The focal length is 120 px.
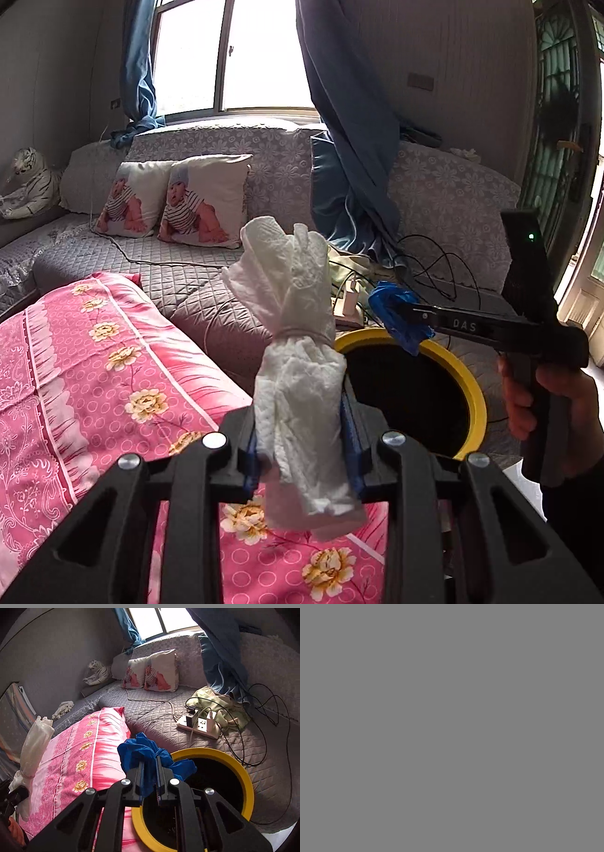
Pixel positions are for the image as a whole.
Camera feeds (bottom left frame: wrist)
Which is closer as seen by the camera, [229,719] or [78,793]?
[78,793]

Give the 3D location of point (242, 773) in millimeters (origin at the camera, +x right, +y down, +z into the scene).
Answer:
(210, 98, 184)

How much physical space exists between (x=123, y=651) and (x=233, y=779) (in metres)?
2.303

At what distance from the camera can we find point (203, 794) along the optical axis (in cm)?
6.6

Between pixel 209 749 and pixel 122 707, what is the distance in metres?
0.603

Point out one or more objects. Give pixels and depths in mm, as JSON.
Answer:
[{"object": "grey quilted sofa", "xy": [150, 713], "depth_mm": 696}, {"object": "white power strip", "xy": [200, 726], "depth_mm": 448}]

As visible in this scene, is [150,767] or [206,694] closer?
[150,767]

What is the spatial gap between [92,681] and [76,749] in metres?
1.975

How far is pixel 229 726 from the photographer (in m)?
0.416

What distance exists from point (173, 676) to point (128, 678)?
615mm

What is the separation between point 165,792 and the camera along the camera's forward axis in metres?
0.070

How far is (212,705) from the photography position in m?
0.466

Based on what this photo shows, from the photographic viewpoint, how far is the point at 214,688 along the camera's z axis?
0.538 meters

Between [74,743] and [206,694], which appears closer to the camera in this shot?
[74,743]

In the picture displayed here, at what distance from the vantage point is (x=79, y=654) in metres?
1.652

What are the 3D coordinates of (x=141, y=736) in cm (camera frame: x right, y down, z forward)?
(-1.0, 0.8, 13.7)

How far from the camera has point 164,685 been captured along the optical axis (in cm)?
90.1

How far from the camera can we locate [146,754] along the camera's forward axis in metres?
0.111
